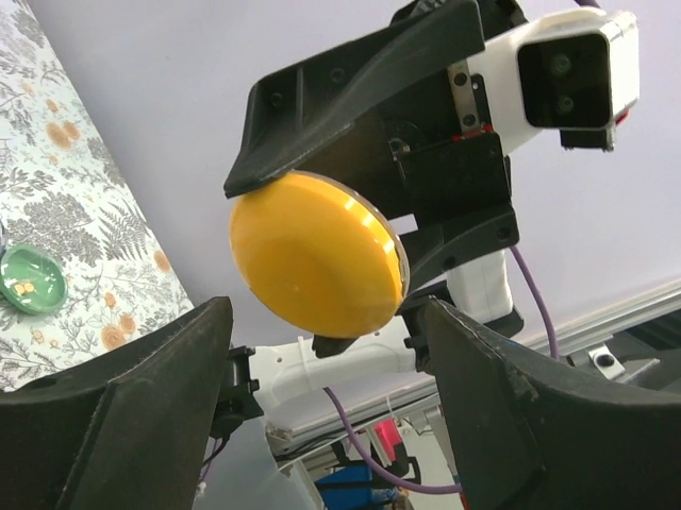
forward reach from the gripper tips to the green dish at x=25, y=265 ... 18 centimetres
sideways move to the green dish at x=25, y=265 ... left: 31 centimetres
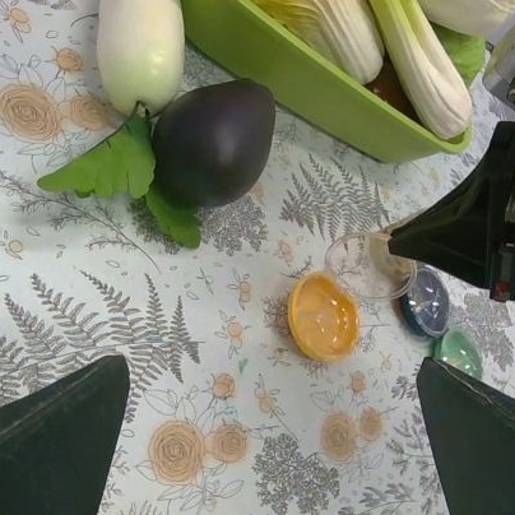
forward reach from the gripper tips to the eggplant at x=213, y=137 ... 21 centimetres
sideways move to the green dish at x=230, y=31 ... left: 4 centimetres
